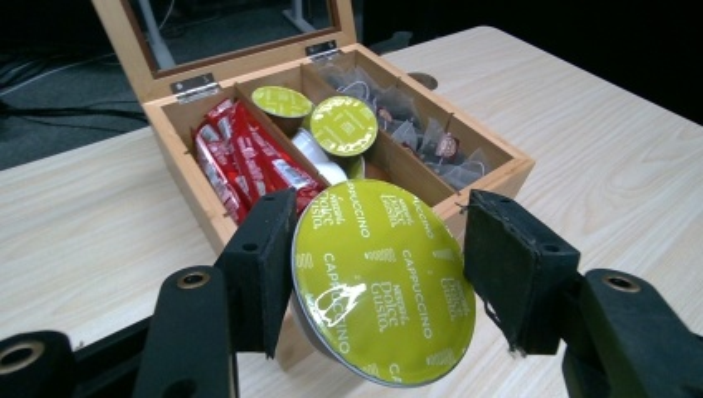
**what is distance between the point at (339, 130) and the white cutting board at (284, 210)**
I can't tell, because I don't see any white cutting board.

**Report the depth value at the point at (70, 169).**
0.344 m.

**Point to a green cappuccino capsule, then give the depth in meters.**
(382, 277), 0.090 m

